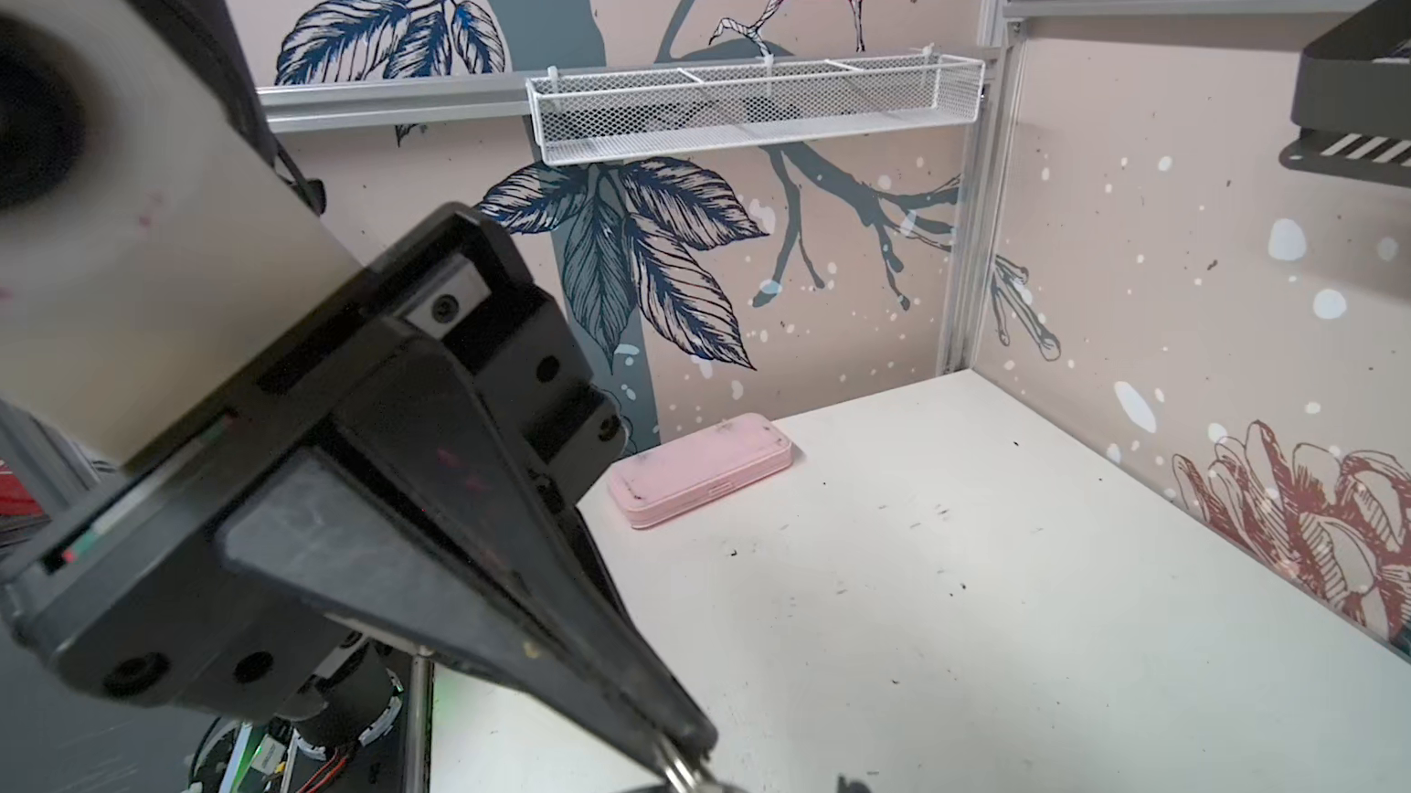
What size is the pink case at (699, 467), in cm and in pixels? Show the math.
True span ≈ 20.0 cm
Edges: (615, 502), (781, 433)
Span in the image = √((781 − 615)² + (502 − 433)²) = 180 px
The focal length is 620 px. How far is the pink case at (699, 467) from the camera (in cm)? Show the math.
Distance from the camera = focal length × true span ÷ span in the image = 620 × 20.0 ÷ 180 = 68.9 cm
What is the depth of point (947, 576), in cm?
56.5
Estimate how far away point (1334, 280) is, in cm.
50.4
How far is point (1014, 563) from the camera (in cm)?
57.5
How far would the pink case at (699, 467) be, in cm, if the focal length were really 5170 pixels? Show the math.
Distance from the camera = focal length × true span ÷ span in the image = 5170 × 20.0 ÷ 180 = 574.4 cm
